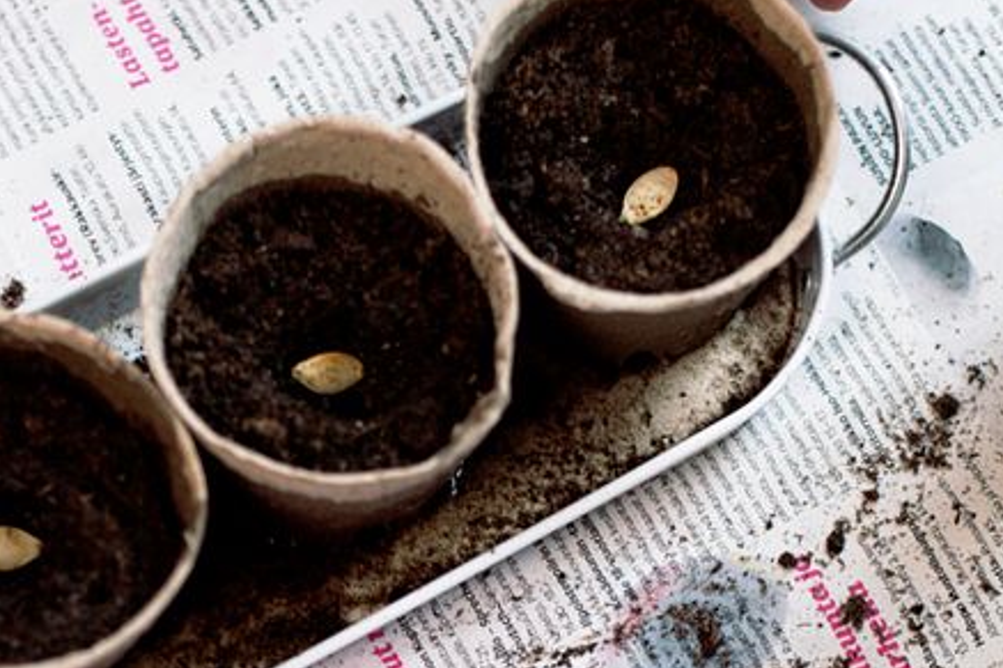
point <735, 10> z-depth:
55.7 centimeters.
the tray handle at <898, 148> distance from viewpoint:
59.8 centimeters.
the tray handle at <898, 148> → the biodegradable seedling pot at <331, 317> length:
14.2 centimeters.
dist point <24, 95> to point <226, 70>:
4.7 centimeters.
